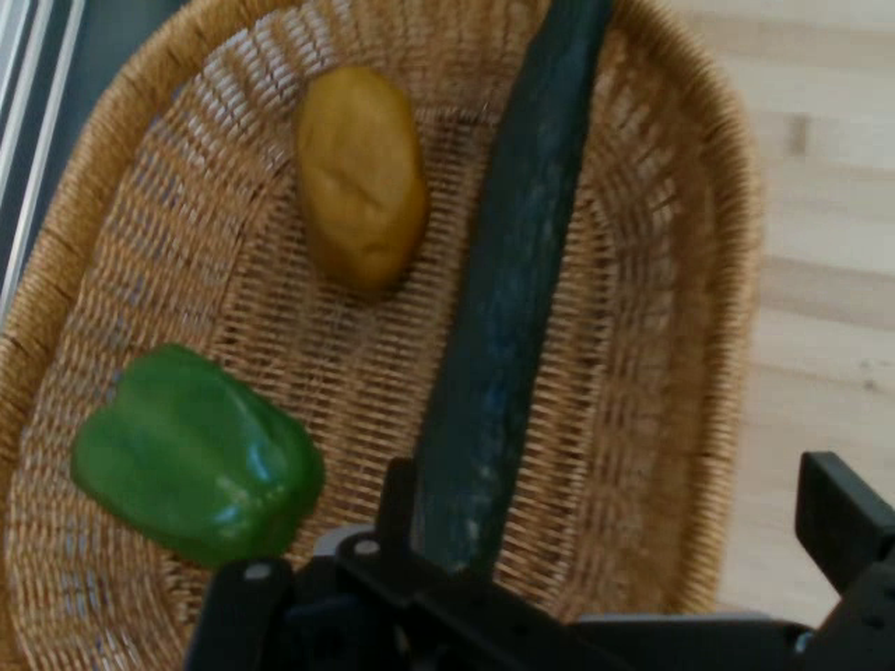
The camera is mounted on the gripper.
grip width for the yellow-brown potato at <361, 182>:
49 millimetres.
the yellow-brown potato at <361, 182> real-world length:
90 millimetres.
line length the dark green cucumber at <470, 443> to the basket at <172, 241>:
172 millimetres.
